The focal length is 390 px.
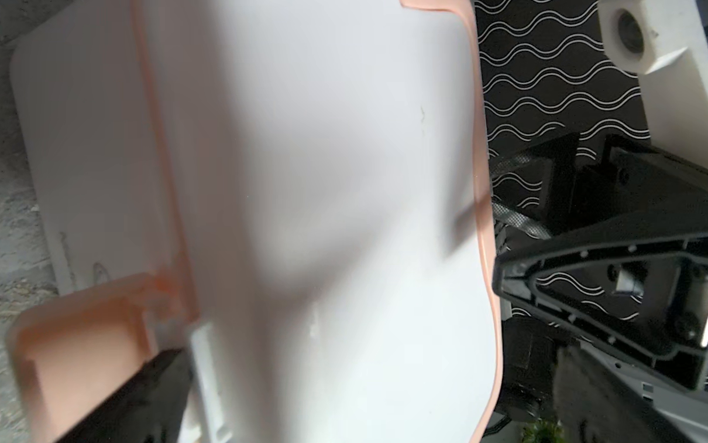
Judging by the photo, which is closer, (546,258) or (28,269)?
(546,258)

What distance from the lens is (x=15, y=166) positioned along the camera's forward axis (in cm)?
17.5

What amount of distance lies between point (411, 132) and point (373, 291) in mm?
49

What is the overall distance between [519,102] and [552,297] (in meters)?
0.553

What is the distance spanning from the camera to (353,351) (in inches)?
4.77

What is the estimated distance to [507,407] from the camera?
0.448 meters

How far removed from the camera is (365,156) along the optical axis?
11.3cm

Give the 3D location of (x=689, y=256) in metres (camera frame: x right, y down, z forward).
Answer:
(0.121, 0.012, 0.138)

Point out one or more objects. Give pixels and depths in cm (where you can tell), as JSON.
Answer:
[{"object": "side latch", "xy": [207, 378], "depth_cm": 10.7}, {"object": "kit", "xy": [309, 162]}]

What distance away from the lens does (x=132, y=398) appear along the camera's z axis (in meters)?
0.086

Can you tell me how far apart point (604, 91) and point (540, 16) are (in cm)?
14.6

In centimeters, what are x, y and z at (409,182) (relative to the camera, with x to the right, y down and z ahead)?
(1.9, -1.3, 13.2)

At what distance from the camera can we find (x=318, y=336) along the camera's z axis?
11.1 cm

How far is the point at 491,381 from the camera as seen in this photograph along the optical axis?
0.208 metres

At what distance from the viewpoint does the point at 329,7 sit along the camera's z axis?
0.312 feet

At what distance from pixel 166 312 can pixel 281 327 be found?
0.029 m

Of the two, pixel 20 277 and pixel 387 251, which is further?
pixel 20 277

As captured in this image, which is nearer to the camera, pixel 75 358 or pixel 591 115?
pixel 75 358
